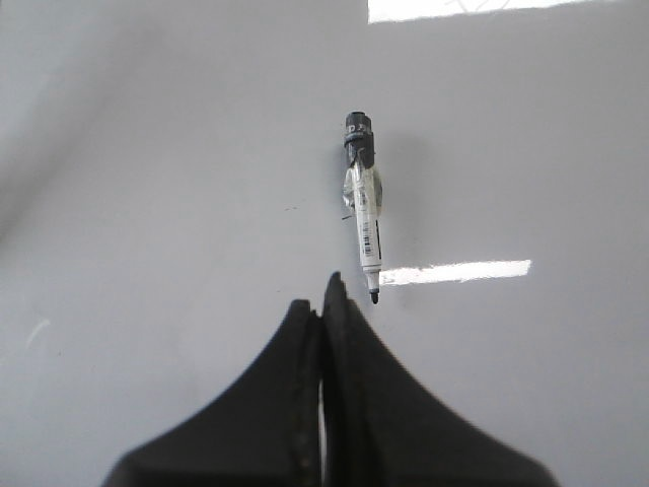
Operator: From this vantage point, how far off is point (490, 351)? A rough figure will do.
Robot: 0.35 m
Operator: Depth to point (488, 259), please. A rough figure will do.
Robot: 0.37 m
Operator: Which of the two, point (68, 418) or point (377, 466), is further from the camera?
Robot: point (68, 418)
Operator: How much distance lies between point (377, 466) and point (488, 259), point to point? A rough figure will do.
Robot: 0.33 m
